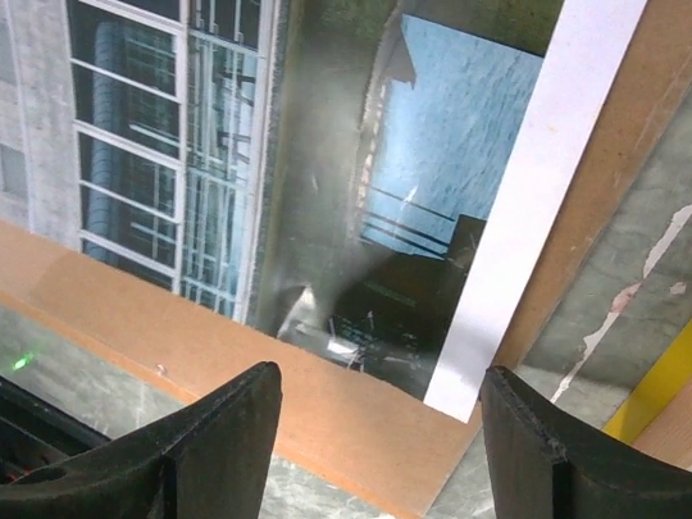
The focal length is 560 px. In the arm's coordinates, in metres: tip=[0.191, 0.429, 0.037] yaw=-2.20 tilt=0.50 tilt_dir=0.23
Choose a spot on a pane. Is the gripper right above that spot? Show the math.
Pane: at (130, 112)
Spot straight below the gripper: (403, 343)
Error right in the picture ≈ -0.082 m
Error up in the picture ≈ 0.059 m
Picture right, in the arm's axes = (cos(yaw), sin(yaw)) = (cos(-2.20), sin(-2.20)) = (-0.589, -0.808)
Picture up, in the arm's axes = (-sin(yaw), cos(yaw)) = (0.808, -0.589)
Move = error right × picture right + error up × picture up = -0.082 × (-0.589, -0.808) + 0.059 × (0.808, -0.589) = (0.096, 0.032) m
Target = tip + move = (0.191, 0.429) + (0.096, 0.032) = (0.287, 0.461) m
Length of the move = √(0.096² + 0.032²) = 0.101 m
Lined up (within 0.02 m)? 0.101 ≥ 0.02, so no
